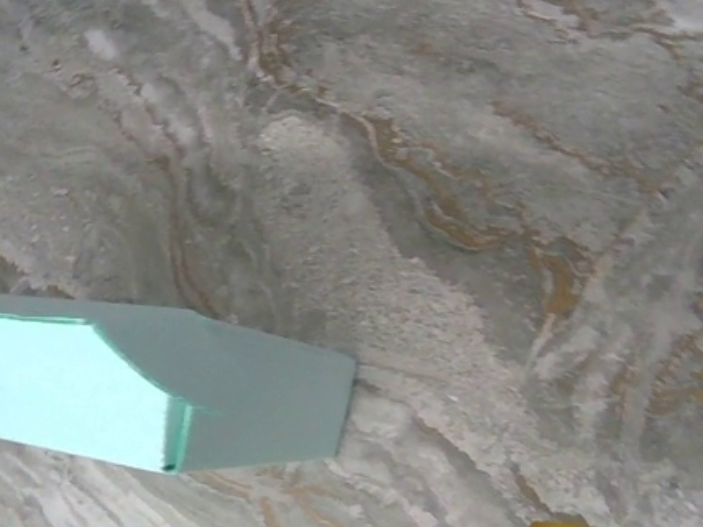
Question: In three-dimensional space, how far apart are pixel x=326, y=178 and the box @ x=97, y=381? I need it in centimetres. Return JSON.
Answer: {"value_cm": 14.8}

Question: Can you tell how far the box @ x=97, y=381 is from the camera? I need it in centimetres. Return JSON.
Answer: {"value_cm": 17.7}

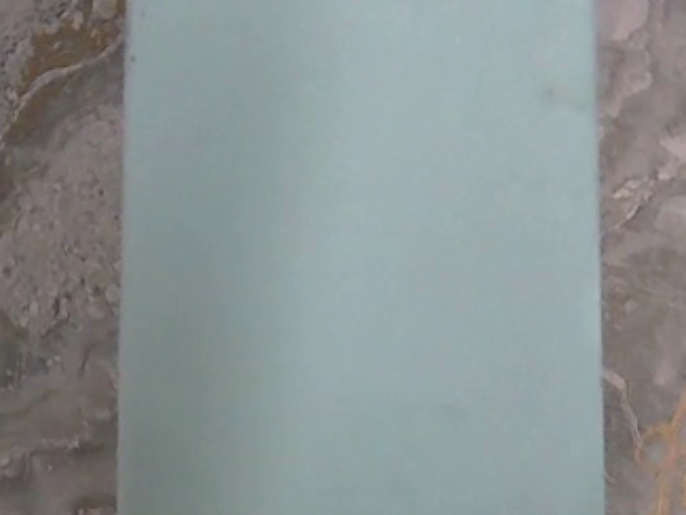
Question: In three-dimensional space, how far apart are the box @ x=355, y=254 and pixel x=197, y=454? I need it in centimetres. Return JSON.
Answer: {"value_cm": 2.1}

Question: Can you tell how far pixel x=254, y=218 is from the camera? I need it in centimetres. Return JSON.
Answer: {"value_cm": 6.9}

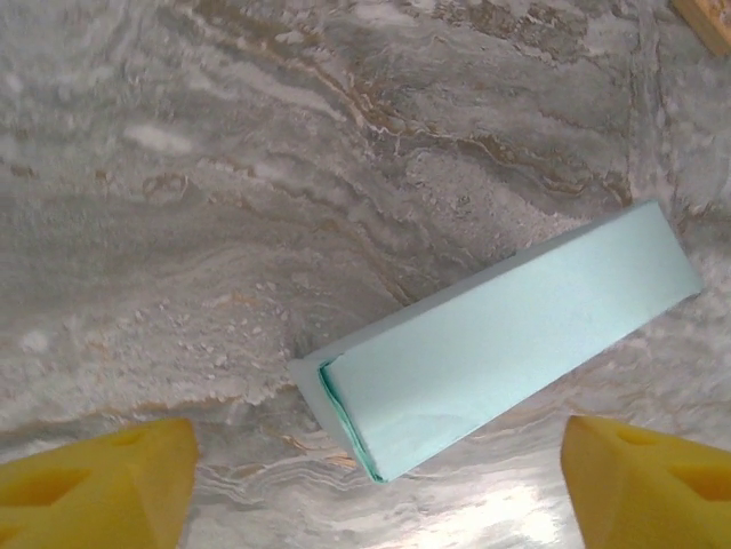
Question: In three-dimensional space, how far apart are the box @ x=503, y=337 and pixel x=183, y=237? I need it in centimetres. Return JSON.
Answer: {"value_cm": 16.6}

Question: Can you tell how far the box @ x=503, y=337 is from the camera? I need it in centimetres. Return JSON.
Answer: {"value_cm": 15.2}

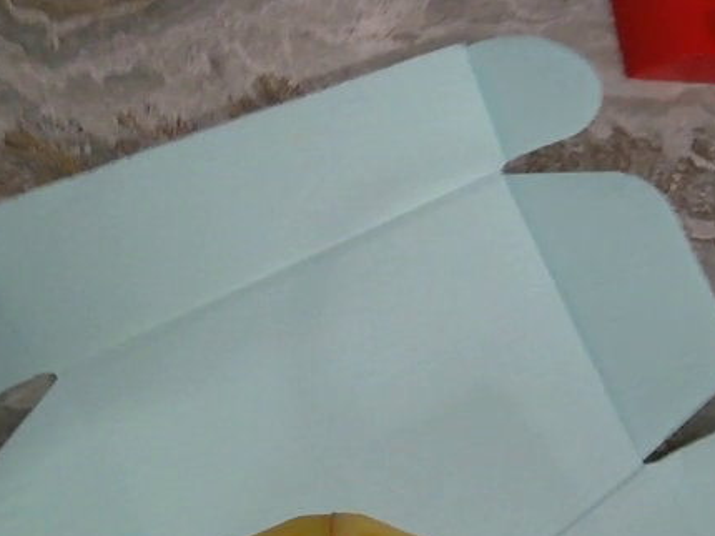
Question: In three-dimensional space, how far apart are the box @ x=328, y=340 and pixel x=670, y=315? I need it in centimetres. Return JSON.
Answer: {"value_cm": 12.3}

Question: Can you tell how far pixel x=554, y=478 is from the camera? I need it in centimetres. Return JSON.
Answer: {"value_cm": 19.2}

